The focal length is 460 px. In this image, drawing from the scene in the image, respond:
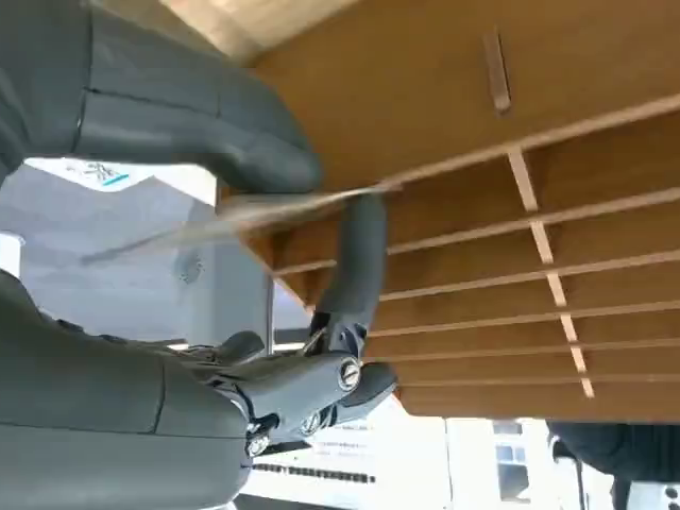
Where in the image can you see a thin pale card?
[273, 210]

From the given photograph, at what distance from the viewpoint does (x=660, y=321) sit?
17.4 cm

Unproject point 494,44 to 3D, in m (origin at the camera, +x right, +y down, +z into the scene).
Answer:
(0.041, -0.057, 0.129)

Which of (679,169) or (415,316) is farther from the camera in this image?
(415,316)

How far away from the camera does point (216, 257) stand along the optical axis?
136.7 cm

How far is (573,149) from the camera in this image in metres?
0.138

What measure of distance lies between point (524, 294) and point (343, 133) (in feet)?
0.298

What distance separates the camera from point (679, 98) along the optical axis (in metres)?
0.105

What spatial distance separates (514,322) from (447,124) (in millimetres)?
87

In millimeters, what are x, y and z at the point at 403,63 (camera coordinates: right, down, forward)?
(19, -60, 145)

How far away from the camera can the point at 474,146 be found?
4.92 inches

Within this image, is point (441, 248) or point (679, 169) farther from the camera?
point (441, 248)

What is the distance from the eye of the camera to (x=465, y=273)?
0.167m

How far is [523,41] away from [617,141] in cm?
3.8

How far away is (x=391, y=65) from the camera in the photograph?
0.485 ft

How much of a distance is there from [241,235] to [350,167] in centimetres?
5.4

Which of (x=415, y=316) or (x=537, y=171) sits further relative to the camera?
(x=415, y=316)

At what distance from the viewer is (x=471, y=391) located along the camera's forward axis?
0.795ft
